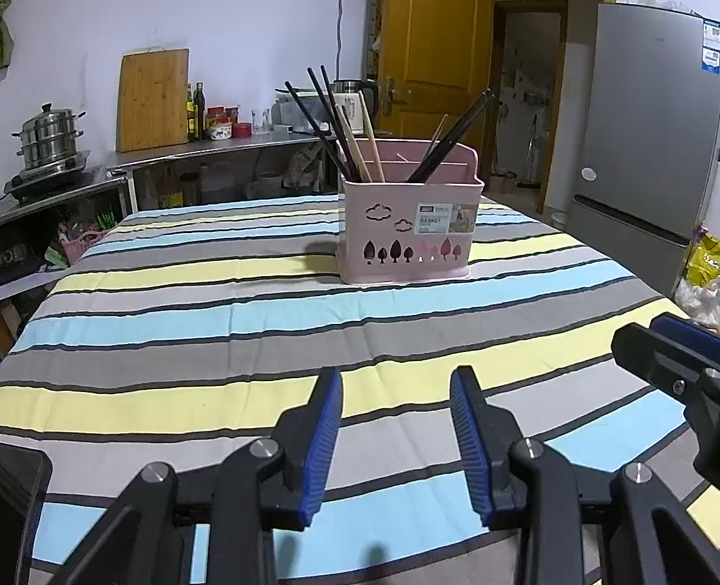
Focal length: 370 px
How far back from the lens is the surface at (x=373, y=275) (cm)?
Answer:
about 39 centimetres
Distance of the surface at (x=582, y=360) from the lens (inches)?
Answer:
about 11 inches
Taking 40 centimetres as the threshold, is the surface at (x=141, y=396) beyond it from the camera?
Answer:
no
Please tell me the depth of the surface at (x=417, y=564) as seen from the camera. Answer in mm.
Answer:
about 148 millimetres
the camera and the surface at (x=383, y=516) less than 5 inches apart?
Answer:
no
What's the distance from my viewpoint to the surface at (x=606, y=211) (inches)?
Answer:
about 43 inches
